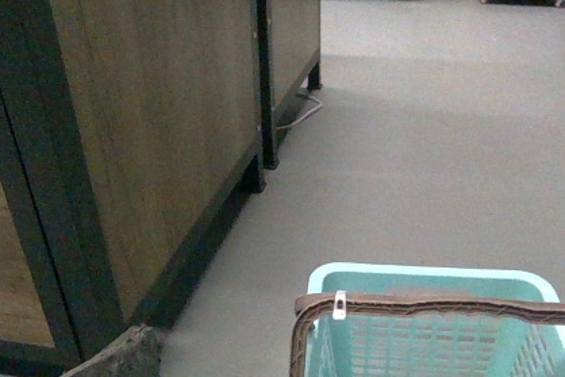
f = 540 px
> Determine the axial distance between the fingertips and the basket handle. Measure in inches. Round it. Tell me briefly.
Roughly 11in ahead of the tips.
